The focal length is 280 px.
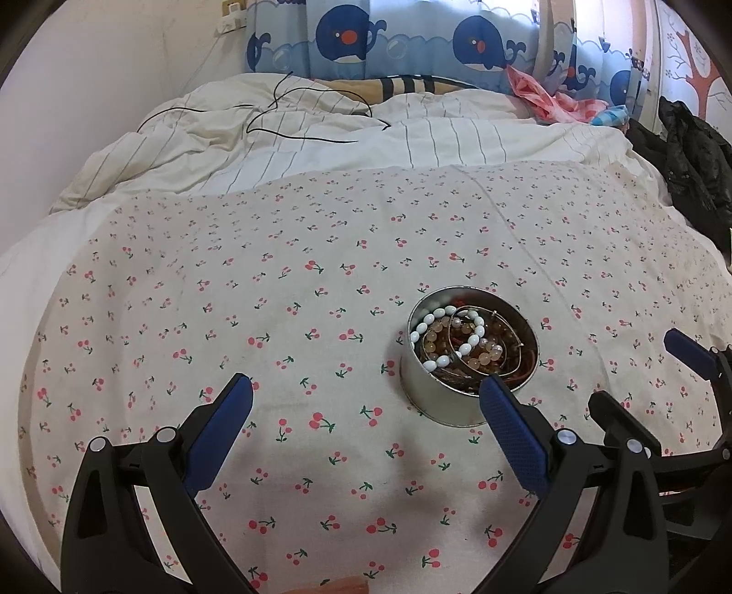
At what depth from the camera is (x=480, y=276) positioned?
27.9cm

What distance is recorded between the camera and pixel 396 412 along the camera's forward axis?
0.618 ft

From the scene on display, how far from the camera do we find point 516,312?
0.198 meters

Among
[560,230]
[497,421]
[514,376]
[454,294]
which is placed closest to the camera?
[497,421]

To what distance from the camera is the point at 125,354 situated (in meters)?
0.219

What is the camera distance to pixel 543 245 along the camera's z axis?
30.2 centimetres

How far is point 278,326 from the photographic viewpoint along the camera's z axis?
9.41 inches

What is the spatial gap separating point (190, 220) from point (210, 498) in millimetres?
416

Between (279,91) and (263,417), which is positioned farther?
(279,91)

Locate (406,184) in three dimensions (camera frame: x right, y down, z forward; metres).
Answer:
(0.065, -0.173, 0.404)

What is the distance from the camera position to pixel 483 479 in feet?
0.492

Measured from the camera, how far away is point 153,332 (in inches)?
9.20

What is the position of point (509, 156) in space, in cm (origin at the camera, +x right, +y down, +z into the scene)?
(32.0, -31.2, 50.2)

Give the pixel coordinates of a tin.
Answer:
(471, 354)

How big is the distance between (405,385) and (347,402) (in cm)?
4.5

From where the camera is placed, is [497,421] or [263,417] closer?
[497,421]

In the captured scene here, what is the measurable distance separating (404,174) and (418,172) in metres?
0.029

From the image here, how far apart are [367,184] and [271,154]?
0.927ft
